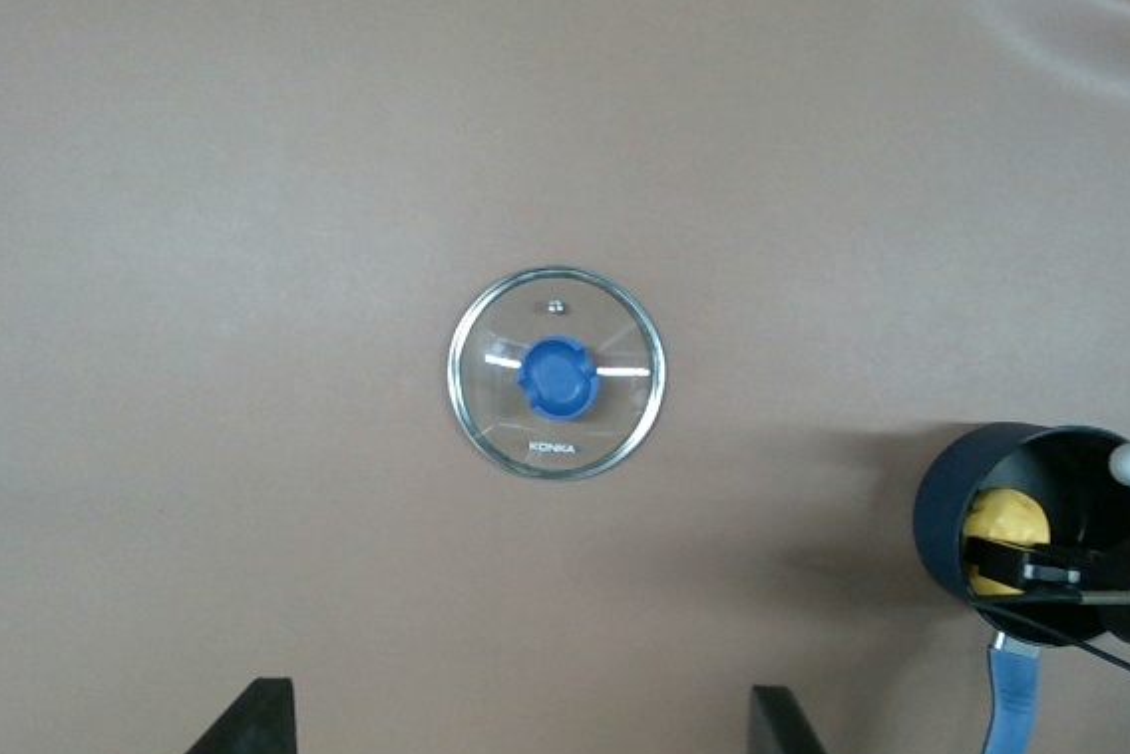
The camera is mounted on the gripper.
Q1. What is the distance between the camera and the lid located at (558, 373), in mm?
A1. 566

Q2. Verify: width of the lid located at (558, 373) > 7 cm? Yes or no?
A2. Yes.

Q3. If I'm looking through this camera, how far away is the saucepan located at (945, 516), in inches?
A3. 23.5

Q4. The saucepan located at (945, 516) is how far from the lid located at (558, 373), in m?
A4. 0.322

